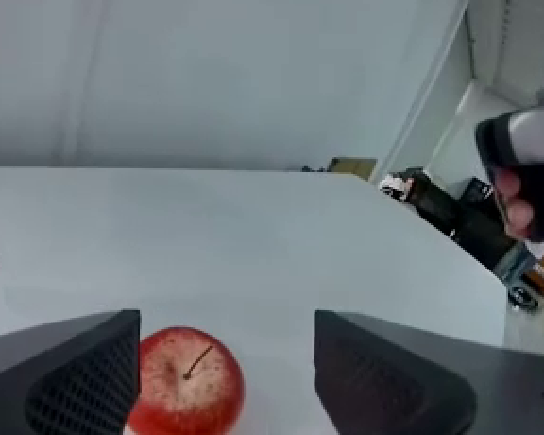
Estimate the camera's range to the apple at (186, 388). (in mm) 151 millimetres
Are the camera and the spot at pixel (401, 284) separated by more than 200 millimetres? yes
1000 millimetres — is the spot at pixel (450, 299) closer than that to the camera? yes
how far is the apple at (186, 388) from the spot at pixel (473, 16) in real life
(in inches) 145.0 inches
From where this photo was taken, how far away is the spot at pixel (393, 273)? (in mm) 491 millimetres
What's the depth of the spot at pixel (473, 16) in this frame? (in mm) 2251 millimetres
